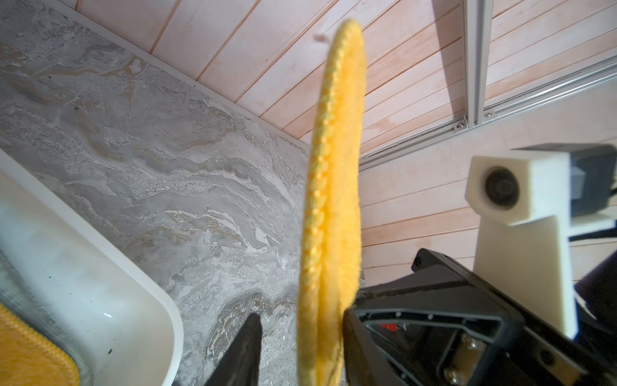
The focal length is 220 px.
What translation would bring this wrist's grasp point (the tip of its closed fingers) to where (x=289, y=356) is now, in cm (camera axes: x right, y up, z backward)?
(-2.3, -19.1, -25.6)

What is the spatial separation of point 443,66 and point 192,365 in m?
0.61

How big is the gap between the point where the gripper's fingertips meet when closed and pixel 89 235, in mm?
162

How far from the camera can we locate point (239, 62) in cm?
35.1

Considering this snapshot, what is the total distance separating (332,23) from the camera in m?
0.32

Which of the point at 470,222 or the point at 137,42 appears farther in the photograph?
the point at 470,222

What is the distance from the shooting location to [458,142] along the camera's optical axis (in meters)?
0.60

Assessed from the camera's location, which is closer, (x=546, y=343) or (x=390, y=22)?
(x=546, y=343)

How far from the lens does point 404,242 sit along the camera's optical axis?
661mm

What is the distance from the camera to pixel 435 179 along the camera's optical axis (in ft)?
2.05

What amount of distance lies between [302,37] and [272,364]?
46.7 cm

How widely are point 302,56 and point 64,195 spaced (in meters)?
0.35

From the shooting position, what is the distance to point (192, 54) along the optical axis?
32.4 centimetres

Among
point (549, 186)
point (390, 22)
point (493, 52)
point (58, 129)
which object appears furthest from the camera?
point (493, 52)

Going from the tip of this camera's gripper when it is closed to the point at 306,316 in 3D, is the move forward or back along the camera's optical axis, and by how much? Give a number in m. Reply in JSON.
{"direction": "back", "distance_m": 0.018}

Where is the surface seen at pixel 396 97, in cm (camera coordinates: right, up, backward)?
(21.2, 21.2, -48.9)

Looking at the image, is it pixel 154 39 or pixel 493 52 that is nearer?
pixel 154 39

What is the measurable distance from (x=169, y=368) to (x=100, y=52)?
0.32 metres

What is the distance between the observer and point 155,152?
0.871ft

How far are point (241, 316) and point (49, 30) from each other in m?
0.36

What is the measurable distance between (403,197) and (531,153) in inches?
24.21

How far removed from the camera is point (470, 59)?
1.186 ft

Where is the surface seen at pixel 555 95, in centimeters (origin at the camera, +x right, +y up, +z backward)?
(56.9, 21.7, -48.6)

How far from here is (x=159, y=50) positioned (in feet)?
1.02

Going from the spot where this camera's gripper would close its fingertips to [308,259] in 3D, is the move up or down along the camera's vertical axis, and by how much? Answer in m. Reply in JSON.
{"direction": "up", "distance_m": 0.030}

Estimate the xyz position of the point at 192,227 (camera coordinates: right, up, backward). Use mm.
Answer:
(-143, -36, -279)

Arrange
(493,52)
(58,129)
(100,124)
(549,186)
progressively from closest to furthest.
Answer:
(549,186), (58,129), (100,124), (493,52)
